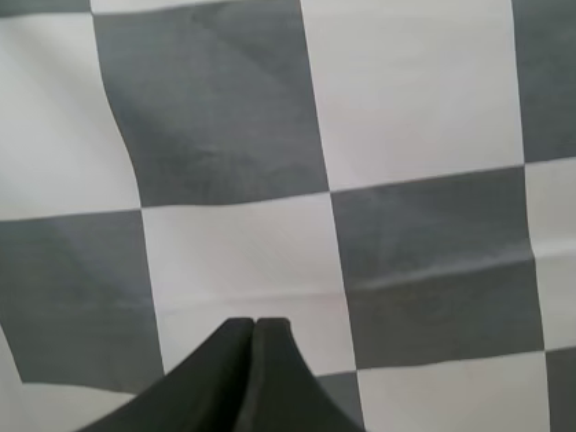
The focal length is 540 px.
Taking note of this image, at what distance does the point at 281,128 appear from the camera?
427 mm

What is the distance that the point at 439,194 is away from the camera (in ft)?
1.42

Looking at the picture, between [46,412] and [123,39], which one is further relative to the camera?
[46,412]

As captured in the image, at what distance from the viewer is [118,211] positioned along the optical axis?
44.4 cm

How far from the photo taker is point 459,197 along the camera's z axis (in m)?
0.43

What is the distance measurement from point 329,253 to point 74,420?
0.28m

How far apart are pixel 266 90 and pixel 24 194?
0.21 metres

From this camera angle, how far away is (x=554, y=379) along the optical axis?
446 mm

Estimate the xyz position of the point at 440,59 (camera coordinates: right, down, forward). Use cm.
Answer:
(11.9, -12.2, 40.9)

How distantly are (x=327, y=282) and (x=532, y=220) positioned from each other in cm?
17.6

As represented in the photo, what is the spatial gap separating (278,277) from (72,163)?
0.19m

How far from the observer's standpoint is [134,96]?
0.42m

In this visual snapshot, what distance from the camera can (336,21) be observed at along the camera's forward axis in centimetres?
40.8

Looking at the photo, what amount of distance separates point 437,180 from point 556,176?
9.5 cm

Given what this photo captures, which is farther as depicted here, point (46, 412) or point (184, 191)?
point (46, 412)

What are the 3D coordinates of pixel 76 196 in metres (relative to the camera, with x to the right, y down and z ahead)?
(-0.172, -0.016, 0.443)

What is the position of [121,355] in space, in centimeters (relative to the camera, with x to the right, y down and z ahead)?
(-14.3, 12.0, 47.0)

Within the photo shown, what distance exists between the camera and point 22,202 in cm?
44.6

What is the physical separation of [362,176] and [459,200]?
3.24 inches

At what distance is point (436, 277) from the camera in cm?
44.5
